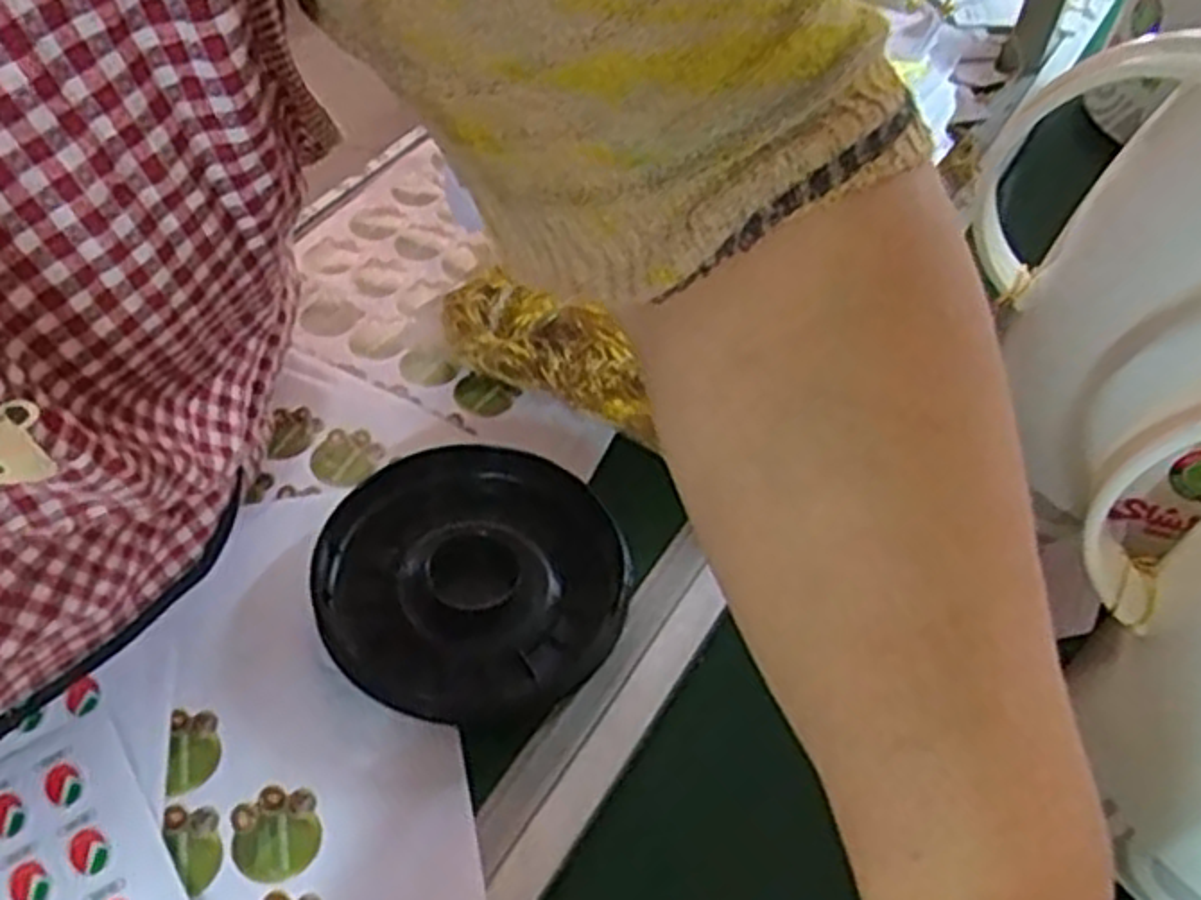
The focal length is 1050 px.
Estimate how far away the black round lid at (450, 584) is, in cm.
48.4
